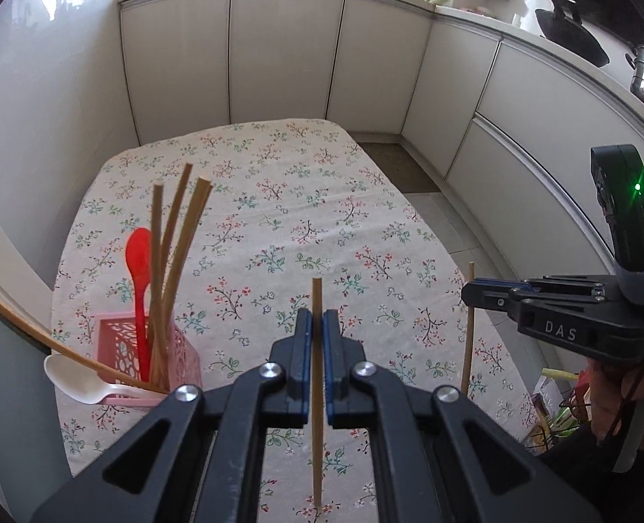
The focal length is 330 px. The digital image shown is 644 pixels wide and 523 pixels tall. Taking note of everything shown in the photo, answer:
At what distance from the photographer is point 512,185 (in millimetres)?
656

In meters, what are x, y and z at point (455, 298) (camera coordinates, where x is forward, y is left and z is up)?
(0.343, -0.187, -0.054)

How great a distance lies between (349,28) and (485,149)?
25.51 inches

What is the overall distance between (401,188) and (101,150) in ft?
3.488

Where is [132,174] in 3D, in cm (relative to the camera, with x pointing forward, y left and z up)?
(41.0, 37.3, 16.7)

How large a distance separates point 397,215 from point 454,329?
0.689ft

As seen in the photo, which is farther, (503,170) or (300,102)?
(300,102)

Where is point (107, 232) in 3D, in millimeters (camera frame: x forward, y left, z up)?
(324, 338, 41)

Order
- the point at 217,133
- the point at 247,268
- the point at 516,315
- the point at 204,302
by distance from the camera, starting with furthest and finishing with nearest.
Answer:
the point at 217,133 > the point at 247,268 > the point at 204,302 > the point at 516,315

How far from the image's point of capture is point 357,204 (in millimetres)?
435

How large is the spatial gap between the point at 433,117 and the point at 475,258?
23.27 inches

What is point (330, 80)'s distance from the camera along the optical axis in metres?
0.862

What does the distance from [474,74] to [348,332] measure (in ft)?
3.071

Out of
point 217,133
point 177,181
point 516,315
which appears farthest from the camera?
point 217,133

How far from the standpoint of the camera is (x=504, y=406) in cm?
25.1

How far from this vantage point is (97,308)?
0.247 meters

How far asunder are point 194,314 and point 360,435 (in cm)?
22.4

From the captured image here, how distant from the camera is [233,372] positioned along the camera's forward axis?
0.819 ft

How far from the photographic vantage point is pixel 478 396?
0.261m

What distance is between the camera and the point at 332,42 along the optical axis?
730 millimetres

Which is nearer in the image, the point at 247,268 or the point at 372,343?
the point at 372,343

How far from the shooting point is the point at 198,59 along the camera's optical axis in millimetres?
646

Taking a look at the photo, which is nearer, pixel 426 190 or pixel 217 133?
pixel 217 133
